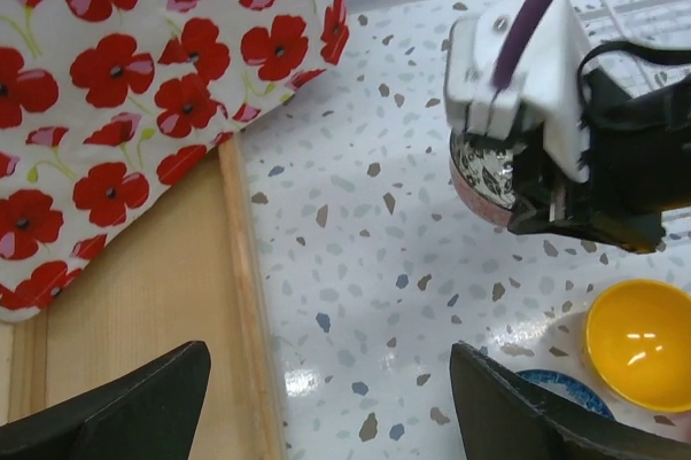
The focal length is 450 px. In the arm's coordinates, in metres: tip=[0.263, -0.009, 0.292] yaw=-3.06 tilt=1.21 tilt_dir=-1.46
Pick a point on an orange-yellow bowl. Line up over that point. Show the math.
Orange-yellow bowl: at (647, 330)
Going straight down, the gripper lands at: (357, 412)
Error right in the image ~ 0.266 m
Error up in the image ~ 0.068 m
Image right, in the arm's axes = (cos(yaw), sin(yaw)) = (cos(-3.06), sin(-3.06)) = (-0.997, -0.082)
Image up, in the arm's axes = (-sin(yaw), cos(yaw)) = (0.082, -0.997)
Move = error right * image right + error up * image up = 0.266 * (-0.997, -0.082) + 0.068 * (0.082, -0.997) = (-0.260, -0.090) m
Goal = tip + move = (0.263, -0.009) + (-0.260, -0.090) = (0.003, -0.099) m
Length of the move = sqrt((-0.260)**2 + (-0.090)**2) = 0.275 m
Lined up already (within 0.02 m)? 0.275 >= 0.02, so no
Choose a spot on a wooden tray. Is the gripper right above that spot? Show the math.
Wooden tray: at (176, 281)
Going straight down, the gripper lands at: (357, 412)
Error right in the image ~ -0.185 m
Error up in the image ~ 0.129 m
Image right, in the arm's axes = (cos(yaw), sin(yaw)) = (cos(-3.06), sin(-3.06)) = (-0.997, -0.082)
Image up, in the arm's axes = (-sin(yaw), cos(yaw)) = (0.082, -0.997)
Move = error right * image right + error up * image up = -0.185 * (-0.997, -0.082) + 0.129 * (0.082, -0.997) = (0.195, -0.113) m
Goal = tip + move = (0.263, -0.009) + (0.195, -0.113) = (0.458, -0.122) m
Length of the move = sqrt(0.195**2 + (-0.113)**2) = 0.225 m
Lined up (within 0.02 m)? 0.225 >= 0.02, so no
